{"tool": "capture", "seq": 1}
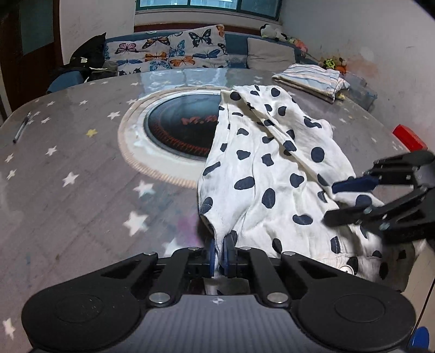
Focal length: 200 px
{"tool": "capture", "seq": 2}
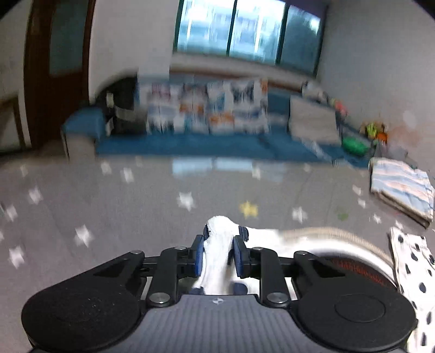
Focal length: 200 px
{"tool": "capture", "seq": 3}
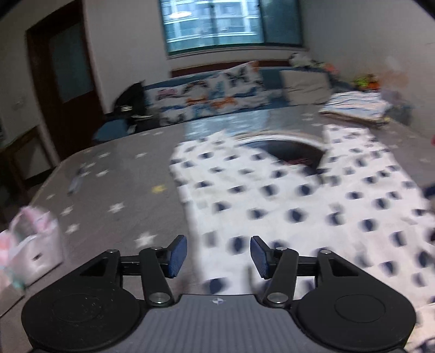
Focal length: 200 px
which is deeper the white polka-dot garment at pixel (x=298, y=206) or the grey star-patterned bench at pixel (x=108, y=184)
grey star-patterned bench
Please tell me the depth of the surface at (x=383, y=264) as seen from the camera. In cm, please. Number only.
14
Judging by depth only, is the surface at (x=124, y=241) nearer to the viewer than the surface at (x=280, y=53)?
yes
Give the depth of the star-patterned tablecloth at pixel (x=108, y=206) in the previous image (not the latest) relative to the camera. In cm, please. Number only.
22
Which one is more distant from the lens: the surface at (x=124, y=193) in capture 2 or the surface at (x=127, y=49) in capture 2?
surface at (x=127, y=49) in capture 2
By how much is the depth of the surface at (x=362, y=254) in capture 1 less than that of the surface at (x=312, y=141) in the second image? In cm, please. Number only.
155
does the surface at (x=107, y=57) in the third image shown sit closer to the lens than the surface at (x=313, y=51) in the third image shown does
yes
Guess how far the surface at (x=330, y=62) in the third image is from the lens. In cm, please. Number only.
195
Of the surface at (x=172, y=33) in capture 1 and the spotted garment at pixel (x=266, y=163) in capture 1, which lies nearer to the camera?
spotted garment at pixel (x=266, y=163) in capture 1
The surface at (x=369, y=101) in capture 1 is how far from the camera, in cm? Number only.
135
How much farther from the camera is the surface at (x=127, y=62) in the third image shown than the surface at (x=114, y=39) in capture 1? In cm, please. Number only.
31
